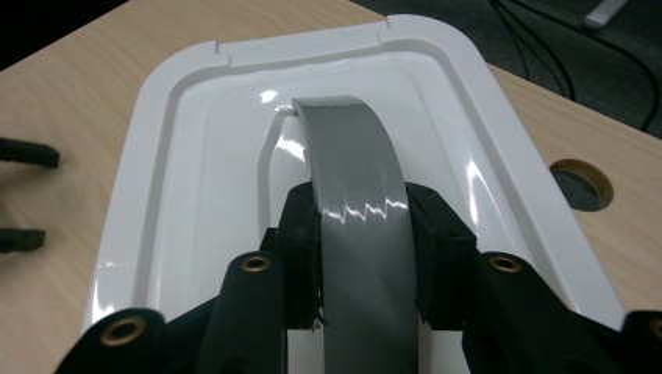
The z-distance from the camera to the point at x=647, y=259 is 23.9 centimeters.
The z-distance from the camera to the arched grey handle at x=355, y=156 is 9.9 centimeters.
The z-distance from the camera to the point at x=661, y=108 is 107.3 centimeters.
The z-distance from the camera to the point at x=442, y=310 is 7.8 centimeters.
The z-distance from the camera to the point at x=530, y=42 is 126.8 centimeters.
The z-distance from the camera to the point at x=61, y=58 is 39.4 centimeters.
